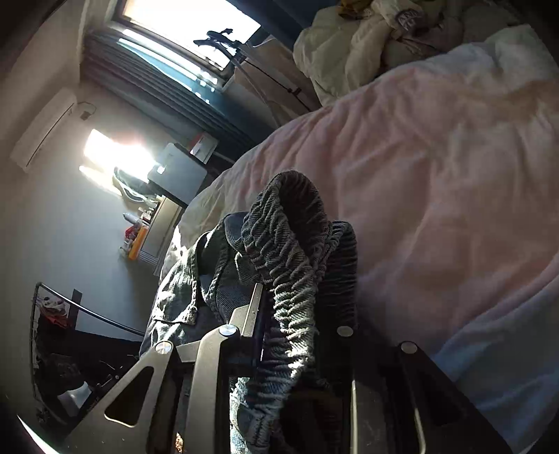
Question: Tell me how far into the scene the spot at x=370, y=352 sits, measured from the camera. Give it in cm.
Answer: 6.7 cm

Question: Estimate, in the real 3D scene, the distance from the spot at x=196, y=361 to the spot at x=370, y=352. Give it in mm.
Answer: 65 mm

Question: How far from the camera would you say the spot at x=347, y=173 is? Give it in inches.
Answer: 7.2 in

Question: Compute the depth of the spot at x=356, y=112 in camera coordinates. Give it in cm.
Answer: 20.1 cm

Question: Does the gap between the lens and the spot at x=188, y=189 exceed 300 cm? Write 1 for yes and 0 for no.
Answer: 0

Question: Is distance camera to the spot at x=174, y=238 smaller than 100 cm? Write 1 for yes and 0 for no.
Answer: 1

